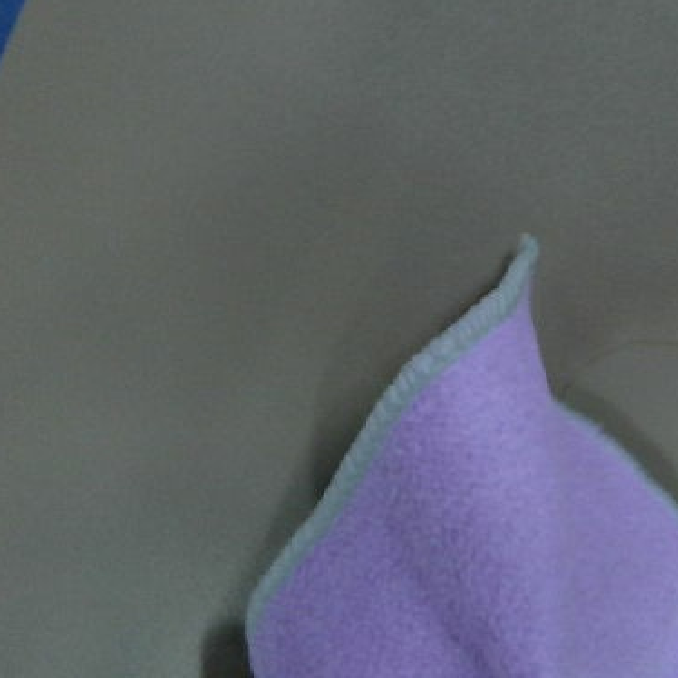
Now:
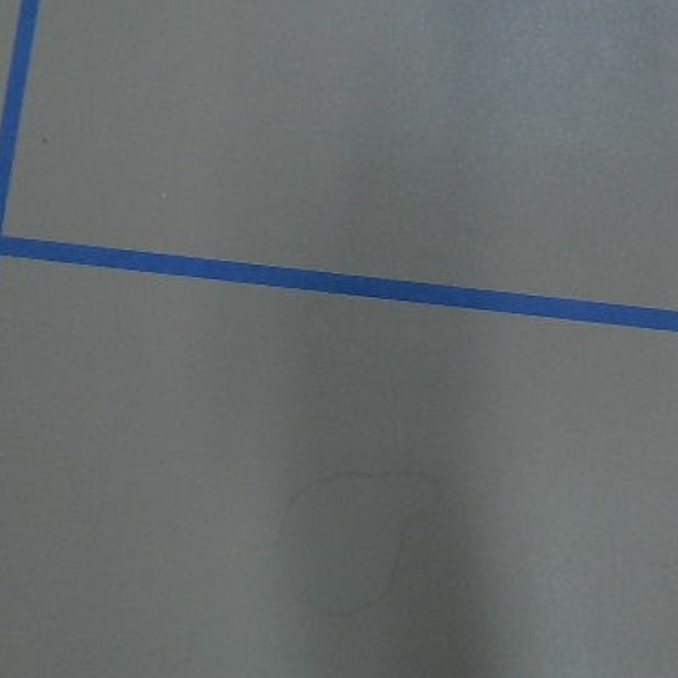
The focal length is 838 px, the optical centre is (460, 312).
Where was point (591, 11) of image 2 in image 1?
out of view
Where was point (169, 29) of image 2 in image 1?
out of view
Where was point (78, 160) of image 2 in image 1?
out of view
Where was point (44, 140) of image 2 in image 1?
out of view
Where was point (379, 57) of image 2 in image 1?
out of view
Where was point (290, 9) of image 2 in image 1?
out of view
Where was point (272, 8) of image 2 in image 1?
out of view
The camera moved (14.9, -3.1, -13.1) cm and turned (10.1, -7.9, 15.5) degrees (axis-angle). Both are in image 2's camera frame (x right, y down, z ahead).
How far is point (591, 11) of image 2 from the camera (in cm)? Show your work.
In image 1: out of view, so can't triangulate
Depth by eye ≈ 41.8 cm
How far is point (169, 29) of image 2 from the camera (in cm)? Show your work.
In image 1: out of view, so can't triangulate
Depth by eye ≈ 43.4 cm
